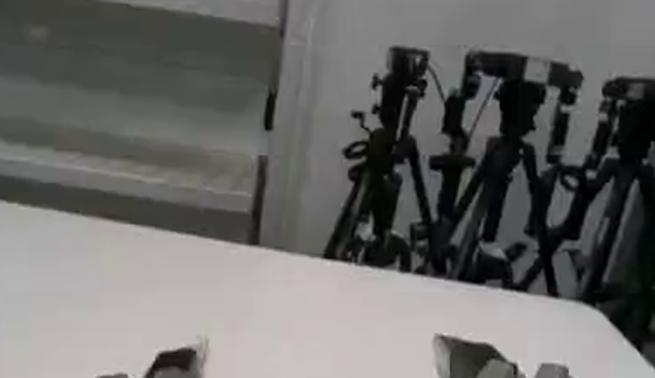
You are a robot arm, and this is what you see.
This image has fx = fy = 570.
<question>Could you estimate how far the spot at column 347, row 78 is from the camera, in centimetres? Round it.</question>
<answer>159 centimetres</answer>
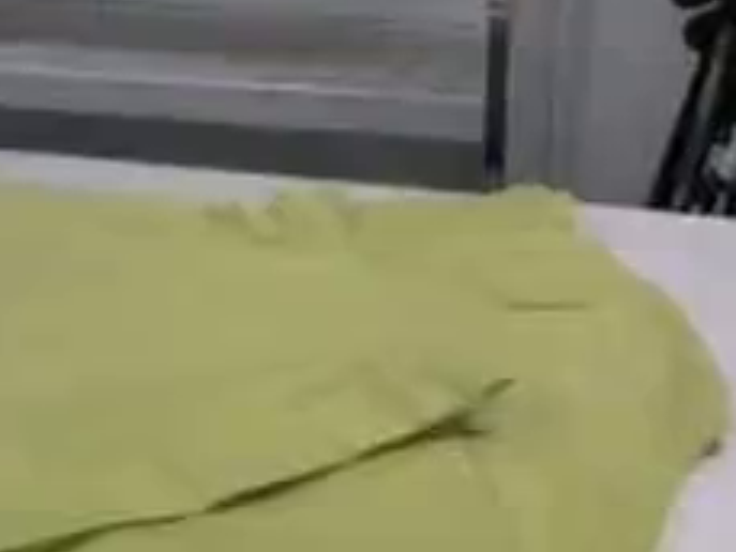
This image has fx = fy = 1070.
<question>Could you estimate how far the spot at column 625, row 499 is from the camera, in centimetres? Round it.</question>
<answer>28 centimetres</answer>
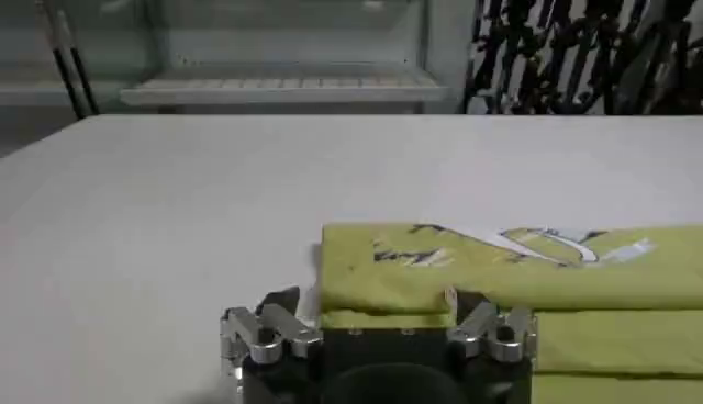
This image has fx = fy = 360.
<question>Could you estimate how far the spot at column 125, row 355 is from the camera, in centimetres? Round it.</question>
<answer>20 centimetres</answer>
